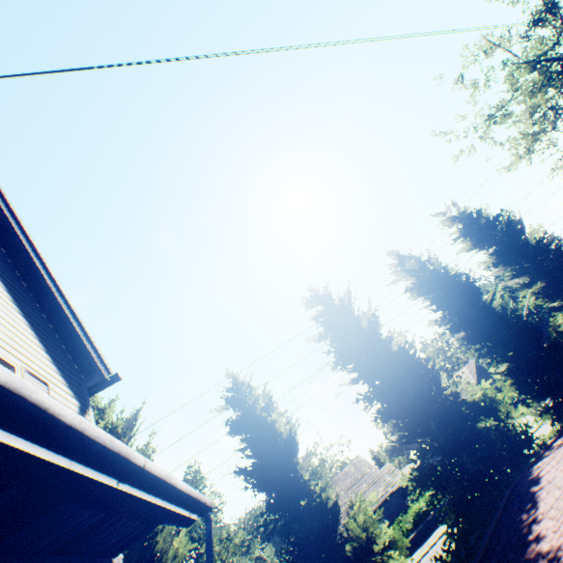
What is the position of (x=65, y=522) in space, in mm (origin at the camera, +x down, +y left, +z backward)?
(2511, 2244, -3362)

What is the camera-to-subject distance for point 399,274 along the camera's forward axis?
1699cm

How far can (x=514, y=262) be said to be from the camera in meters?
16.8

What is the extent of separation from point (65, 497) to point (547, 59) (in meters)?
36.1

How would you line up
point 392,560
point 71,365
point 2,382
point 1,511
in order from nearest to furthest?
1. point 2,382
2. point 1,511
3. point 71,365
4. point 392,560

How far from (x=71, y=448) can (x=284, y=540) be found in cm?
970

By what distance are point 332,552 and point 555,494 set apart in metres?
7.08

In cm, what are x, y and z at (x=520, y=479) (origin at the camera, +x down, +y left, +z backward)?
(497, -602, -774)

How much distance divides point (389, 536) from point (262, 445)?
15.3 ft

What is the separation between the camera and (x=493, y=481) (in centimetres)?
861

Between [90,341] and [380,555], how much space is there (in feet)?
31.6

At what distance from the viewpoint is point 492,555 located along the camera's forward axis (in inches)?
211

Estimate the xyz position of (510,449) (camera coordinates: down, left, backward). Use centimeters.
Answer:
(544, -746, -997)

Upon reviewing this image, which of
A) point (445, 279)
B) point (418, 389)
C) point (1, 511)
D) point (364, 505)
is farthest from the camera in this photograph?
point (445, 279)

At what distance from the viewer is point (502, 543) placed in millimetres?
5423

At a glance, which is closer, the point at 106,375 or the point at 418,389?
the point at 106,375

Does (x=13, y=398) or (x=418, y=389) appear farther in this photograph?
(x=418, y=389)

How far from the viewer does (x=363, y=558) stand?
8.65 metres

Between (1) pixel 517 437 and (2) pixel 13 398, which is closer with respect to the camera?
(2) pixel 13 398

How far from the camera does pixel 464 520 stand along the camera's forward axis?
974 cm

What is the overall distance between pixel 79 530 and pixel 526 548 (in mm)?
6051

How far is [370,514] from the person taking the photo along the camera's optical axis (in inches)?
363

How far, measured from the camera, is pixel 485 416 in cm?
1028
